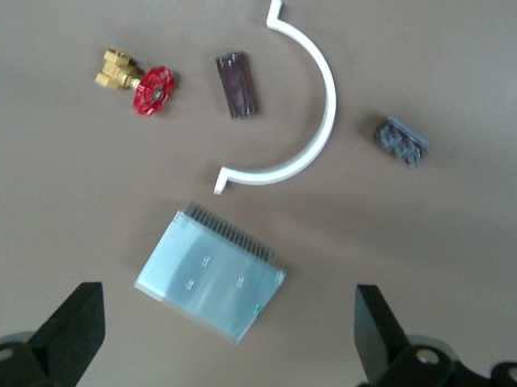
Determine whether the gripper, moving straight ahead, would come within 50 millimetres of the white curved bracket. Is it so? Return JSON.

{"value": true}

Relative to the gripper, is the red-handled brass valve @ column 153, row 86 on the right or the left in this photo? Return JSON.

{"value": "left"}

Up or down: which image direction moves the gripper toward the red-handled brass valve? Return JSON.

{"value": "up"}

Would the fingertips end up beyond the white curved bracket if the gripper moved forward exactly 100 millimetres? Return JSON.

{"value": false}

